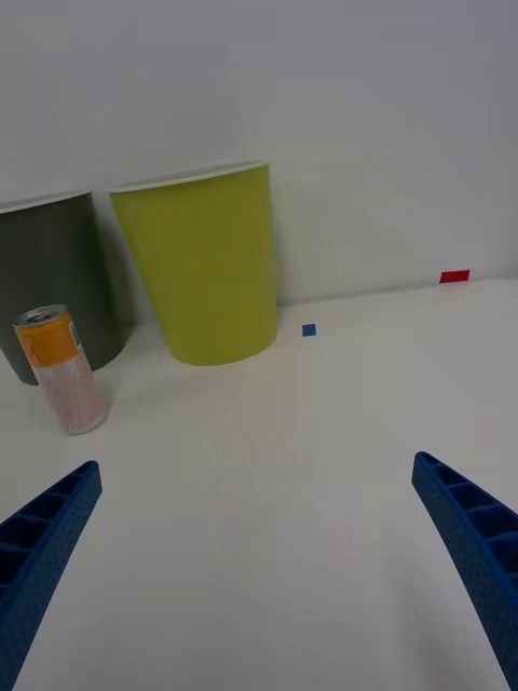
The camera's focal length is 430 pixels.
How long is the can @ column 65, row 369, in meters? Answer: approx. 0.14 meters
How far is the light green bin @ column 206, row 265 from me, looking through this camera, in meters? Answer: approx. 0.48 meters
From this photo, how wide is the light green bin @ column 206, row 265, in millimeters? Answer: approx. 170 millimeters
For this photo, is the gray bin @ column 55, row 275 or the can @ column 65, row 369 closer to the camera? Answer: the can
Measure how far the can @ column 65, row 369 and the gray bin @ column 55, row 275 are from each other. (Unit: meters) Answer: approx. 0.15 meters
